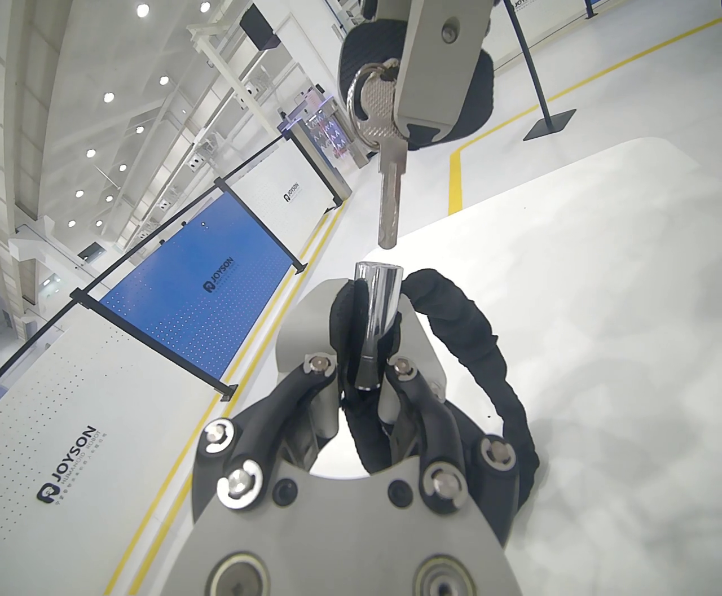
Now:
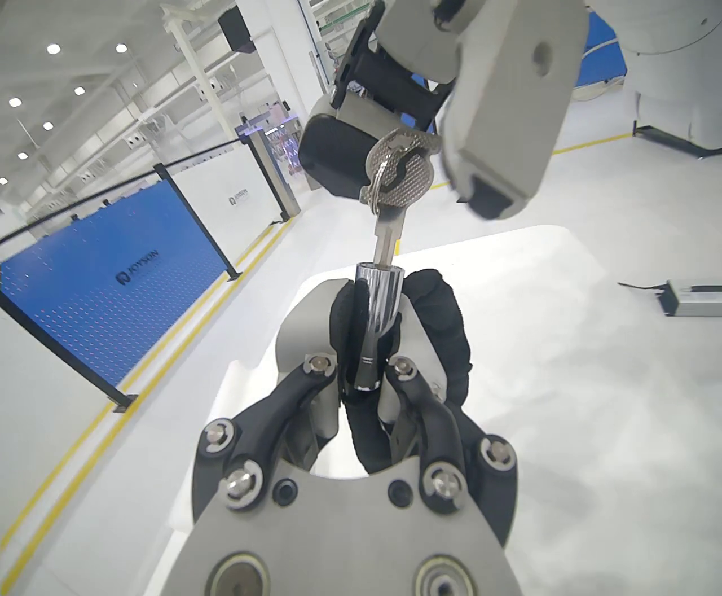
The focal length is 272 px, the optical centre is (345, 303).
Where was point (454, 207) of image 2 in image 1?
[521, 145]
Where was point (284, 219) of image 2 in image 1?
[337, 204]
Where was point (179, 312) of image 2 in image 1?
[259, 309]
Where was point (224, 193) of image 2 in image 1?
[278, 192]
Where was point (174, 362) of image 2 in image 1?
[262, 353]
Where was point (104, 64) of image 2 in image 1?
[154, 99]
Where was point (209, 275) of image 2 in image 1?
[278, 271]
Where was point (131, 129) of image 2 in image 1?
[190, 153]
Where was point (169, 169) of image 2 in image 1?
[227, 181]
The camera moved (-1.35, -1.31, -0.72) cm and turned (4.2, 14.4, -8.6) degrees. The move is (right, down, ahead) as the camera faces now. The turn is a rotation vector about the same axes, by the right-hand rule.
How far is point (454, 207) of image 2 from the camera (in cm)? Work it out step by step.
Match in image 1: (521, 145)
Lens distortion: too large to triangulate
Estimated depth: about 222.1 cm
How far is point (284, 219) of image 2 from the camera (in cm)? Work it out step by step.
Match in image 1: (337, 204)
Lens distortion: small
Corrected for the turn = (337, 204) rotated by (-4.2, -14.4, 8.6) degrees = (282, 218)
Disparity in x = 282 - 284 = -2 px, too small to triangulate
Estimated depth: about 394.5 cm
